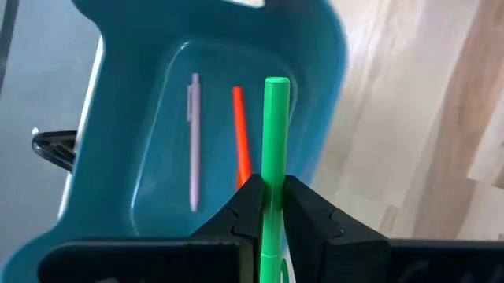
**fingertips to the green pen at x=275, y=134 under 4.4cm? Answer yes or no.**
yes

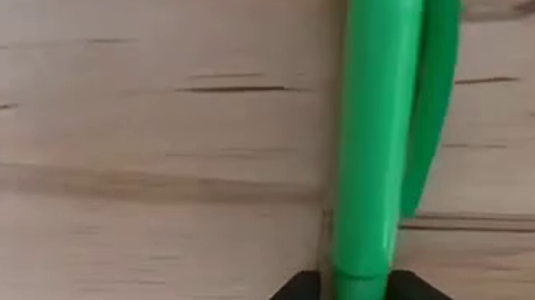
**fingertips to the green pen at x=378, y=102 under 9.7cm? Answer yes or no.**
yes

